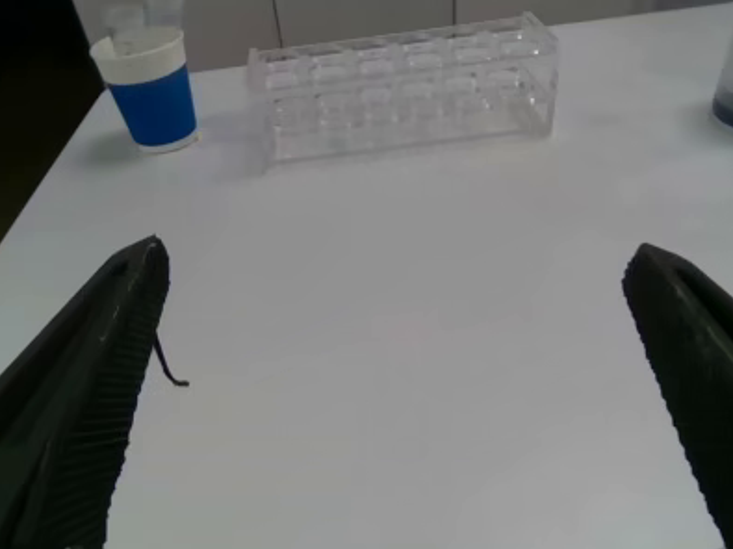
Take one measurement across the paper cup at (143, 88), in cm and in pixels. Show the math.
Physical size ≈ 8.6 cm
Opposite edges: (138, 54), (153, 151)
Size in the image = √((153 − 138)² + (151 − 54)²) = 98 px
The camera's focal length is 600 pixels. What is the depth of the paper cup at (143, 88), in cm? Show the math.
Depth = focal length × physical size ÷ size in the image = 600 × 8.6 ÷ 98 = 52.7 cm
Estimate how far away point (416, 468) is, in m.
0.276
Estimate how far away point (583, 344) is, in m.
0.318
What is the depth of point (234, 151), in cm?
52.3
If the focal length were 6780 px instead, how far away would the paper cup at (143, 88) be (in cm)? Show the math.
Depth = focal length × physical size ÷ size in the image = 6780 × 8.6 ÷ 98 = 595.0 cm
